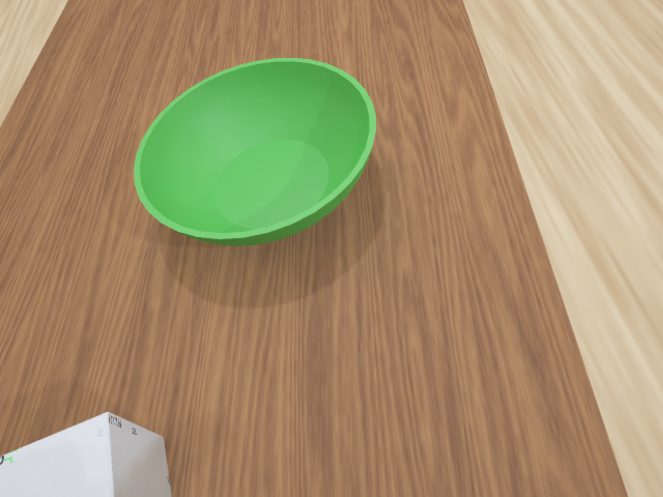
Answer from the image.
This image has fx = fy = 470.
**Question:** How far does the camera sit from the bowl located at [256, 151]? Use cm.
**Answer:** Around 26.8 cm.

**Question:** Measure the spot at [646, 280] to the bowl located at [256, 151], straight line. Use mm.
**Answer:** Around 200 mm.

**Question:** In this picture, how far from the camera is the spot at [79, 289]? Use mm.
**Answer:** Around 241 mm.

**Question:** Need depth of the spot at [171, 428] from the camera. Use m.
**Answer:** Around 0.192 m.

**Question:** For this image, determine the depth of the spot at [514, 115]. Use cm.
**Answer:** Around 25.5 cm.

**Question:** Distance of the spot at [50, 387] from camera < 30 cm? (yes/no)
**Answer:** Yes.

